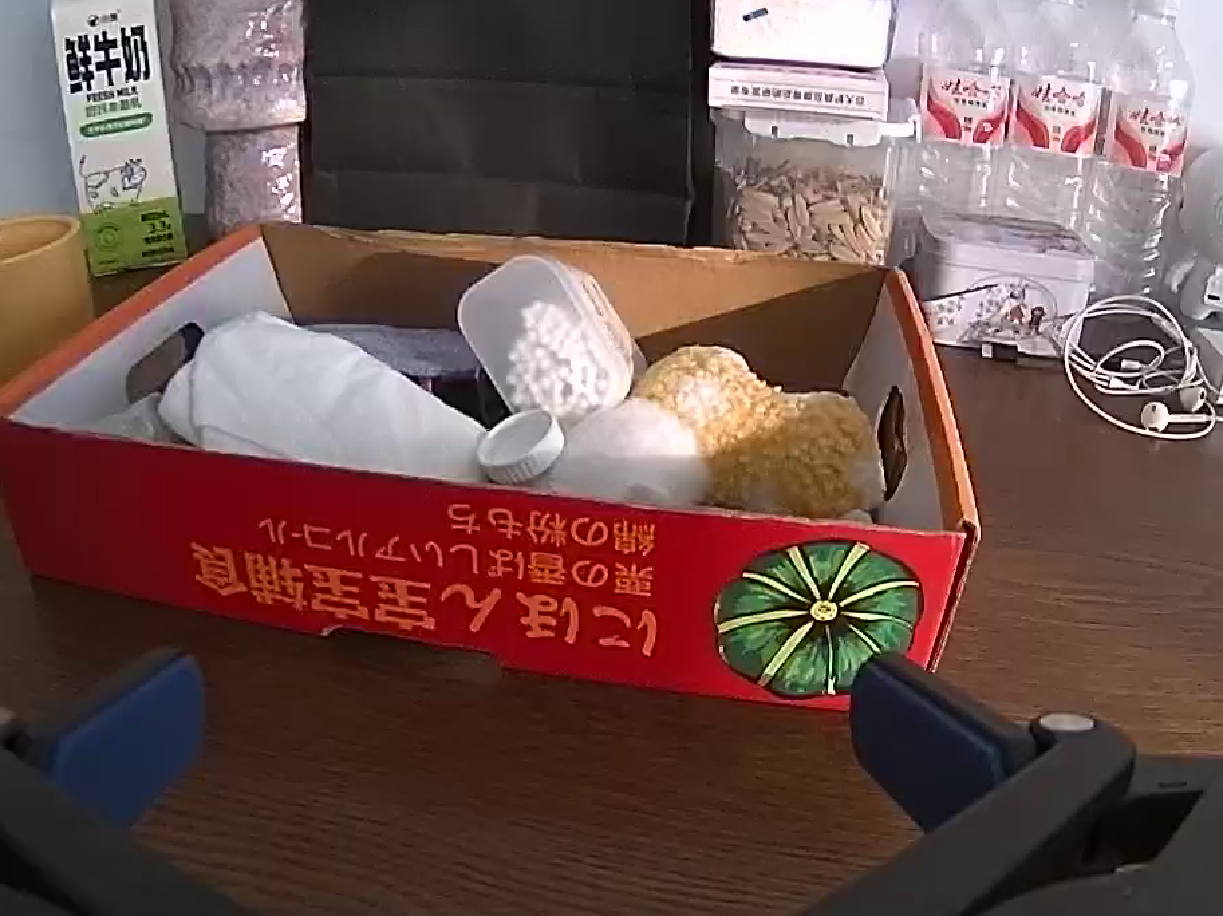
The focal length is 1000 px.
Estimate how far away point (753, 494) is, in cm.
34.6
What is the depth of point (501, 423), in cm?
37.4
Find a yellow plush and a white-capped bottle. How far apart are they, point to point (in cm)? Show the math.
Yellow plush: pixel (770, 430), depth ≈ 34.7 cm
White-capped bottle: pixel (529, 450), depth ≈ 34.0 cm
Offset in the image plane ≈ 8.6 cm
Depth offset = 34.7 - 34.0 = 0.7 cm
Distance = √(offset in the image plane² + depth offset²) = √(8.6² + 0.7²) = 8.6 cm
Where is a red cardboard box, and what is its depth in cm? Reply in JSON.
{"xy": [476, 577], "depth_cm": 29.2}
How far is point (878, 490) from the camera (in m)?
0.344
